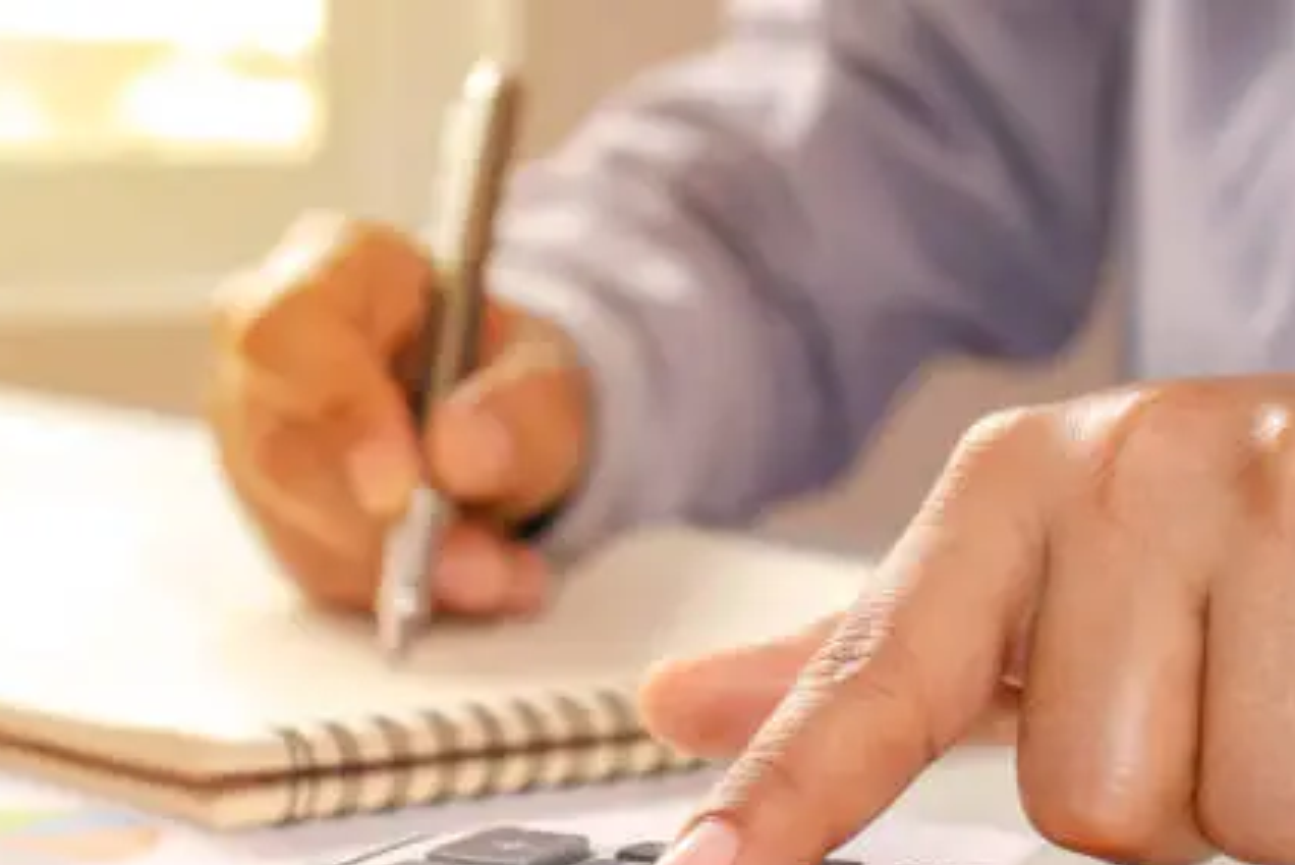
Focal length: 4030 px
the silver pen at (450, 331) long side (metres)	0.126
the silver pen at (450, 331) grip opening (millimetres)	12
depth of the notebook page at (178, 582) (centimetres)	84.5
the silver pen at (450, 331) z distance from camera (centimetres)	86.7
